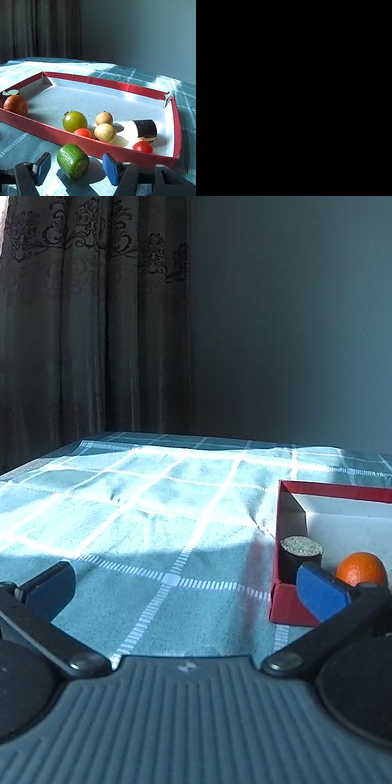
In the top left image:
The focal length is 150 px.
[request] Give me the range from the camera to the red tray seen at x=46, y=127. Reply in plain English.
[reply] Roughly 7.5in from the viewpoint.
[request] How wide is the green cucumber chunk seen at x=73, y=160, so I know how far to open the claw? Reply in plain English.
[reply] 1.2in wide.
